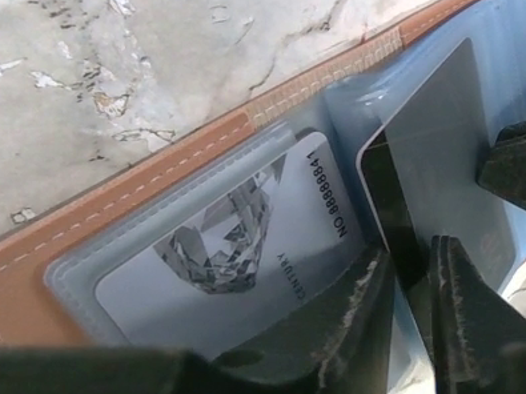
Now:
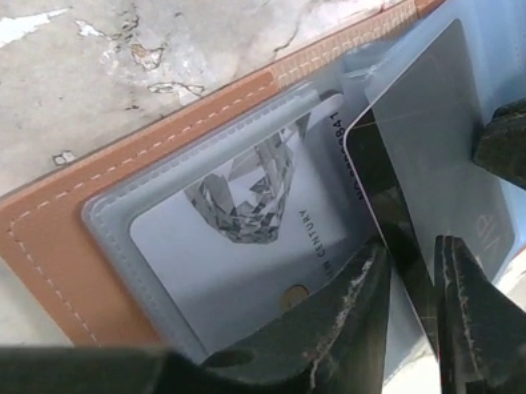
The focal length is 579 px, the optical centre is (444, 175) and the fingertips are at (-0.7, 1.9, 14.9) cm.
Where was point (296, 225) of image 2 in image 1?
[274, 270]
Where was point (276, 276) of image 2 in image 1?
[253, 323]
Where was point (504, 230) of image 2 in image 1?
[505, 248]
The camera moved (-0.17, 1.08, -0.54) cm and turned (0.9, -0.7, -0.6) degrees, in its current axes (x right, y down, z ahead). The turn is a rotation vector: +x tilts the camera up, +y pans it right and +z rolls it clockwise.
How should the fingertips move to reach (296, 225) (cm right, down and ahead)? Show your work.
In image 1: (274, 270)
Lens distortion: small
Without the rotation = (274, 270) rotated by (-0.9, 0.7, 0.6) degrees = (280, 277)
Disparity in y = 277 − 225 = 52 px
Pixels from centre = 277 − 175 = 102 px
Depth = (focal length × move down − pixels from centre × move ahead) ÷ disparity = (579 × 1.08 − 102 × (-0.54)) ÷ 52 = (625.32 − (-55.08)) ÷ 52 = 680.4 ÷ 52 = 13.1 cm
Right of the camera = (x − centre x) × depth ÷ focal length = (296 − 444) × 13.1 ÷ 579 = -3.3 cm
Down from the camera = (y − centre y) × depth ÷ focal length = (225 − 175) × 13.1 ÷ 579 = 1.1 cm
Offset = (right, down, depth) − fingertips = (-3.3, 1.1, 13.1) − (-0.7, 1.9, 14.9) = (-2.6, -0.8, -1.8) cm
Between the fingers? no
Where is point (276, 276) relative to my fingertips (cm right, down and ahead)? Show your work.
In image 1: (253, 323)
Lens distortion: small
Without the rotation = (253, 323) rotated by (-0.9, 0.7, 0.6) degrees = (258, 330)
Disparity in y = 330 − 276 = 54 px
Pixels from centre = 330 − 175 = 155 px
Depth = (focal length × move down − pixels from centre × move ahead) ÷ disparity = (579 × 1.08 − 155 × (-0.54)) ÷ 54 = (625.32 − (-83.7)) ÷ 54 = 709.02 ÷ 54 = 13.1 cm
Right of the camera = (x − centre x) × depth ÷ focal length = (276 − 444) × 13.1 ÷ 579 = -3.8 cm
Down from the camera = (y − centre y) × depth ÷ focal length = (276 − 175) × 13.1 ÷ 579 = 2.3 cm
Offset = (right, down, depth) − fingertips = (-3.8, 2.3, 13.1) − (-0.7, 1.9, 14.9) = (-3.1, 0.4, -1.8) cm
Between the fingers? maybe
